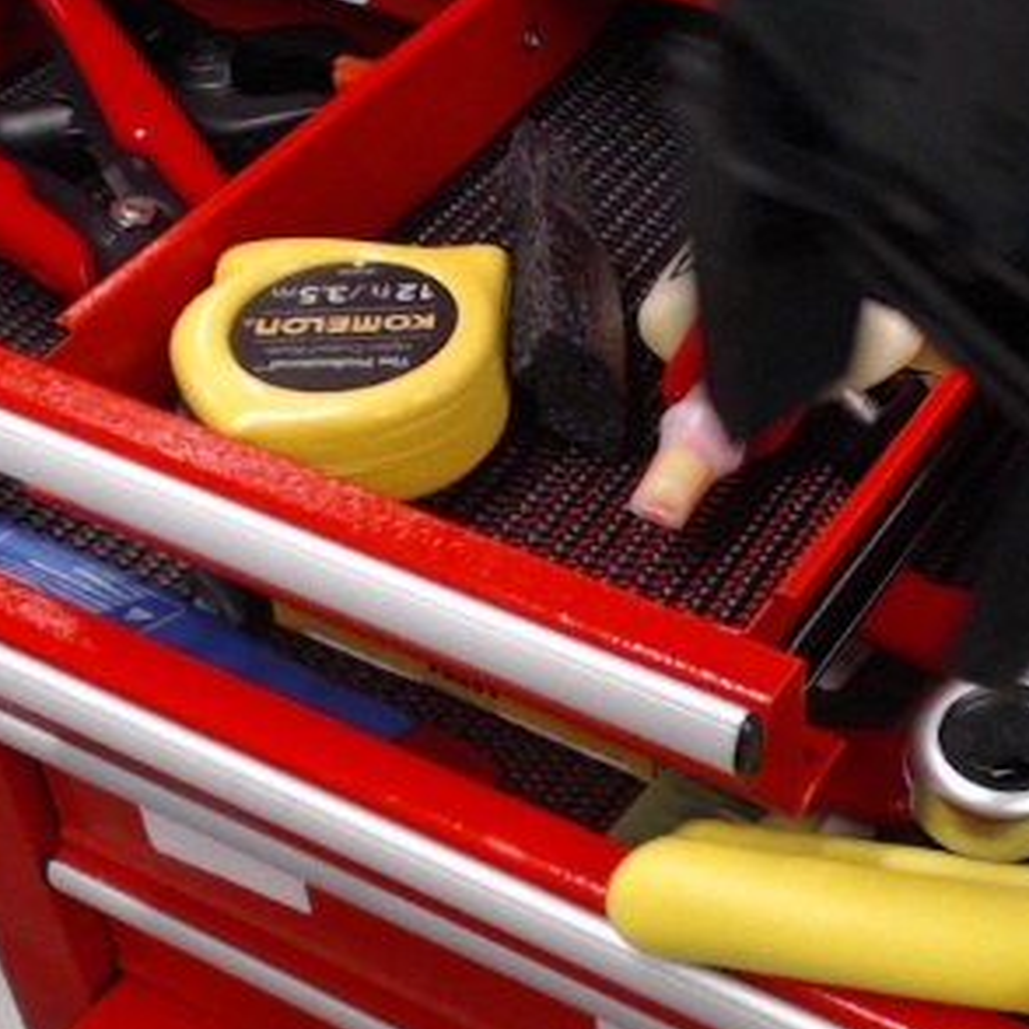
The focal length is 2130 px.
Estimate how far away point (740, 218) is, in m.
0.262
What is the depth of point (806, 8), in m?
0.251
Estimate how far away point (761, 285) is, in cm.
27.7
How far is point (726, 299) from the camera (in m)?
0.275
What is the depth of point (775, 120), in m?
0.260
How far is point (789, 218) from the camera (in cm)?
27.0
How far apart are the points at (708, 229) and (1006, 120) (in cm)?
5.9
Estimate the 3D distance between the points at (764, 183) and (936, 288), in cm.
2.6
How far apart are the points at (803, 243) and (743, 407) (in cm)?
2.9
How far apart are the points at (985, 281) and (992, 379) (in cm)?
1.2
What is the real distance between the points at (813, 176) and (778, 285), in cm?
2.1
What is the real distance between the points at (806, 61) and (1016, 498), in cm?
5.6
